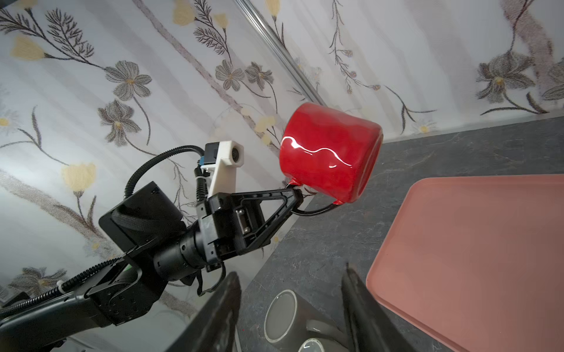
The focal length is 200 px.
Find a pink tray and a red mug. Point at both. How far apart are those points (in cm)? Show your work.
Pink tray: pixel (467, 273), depth ≈ 28.8 cm
Red mug: pixel (330, 148), depth ≈ 18.0 cm
Difference in the image plane ≈ 27.1 cm
Depth difference = 28.8 - 18.0 = 10.8 cm
Distance = sqrt(difference in the image plane^2 + depth difference^2) = sqrt(27.1^2 + 10.8^2) = 29.2 cm
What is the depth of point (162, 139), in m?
0.623
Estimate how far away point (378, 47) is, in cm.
53.3
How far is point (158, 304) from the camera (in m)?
0.612
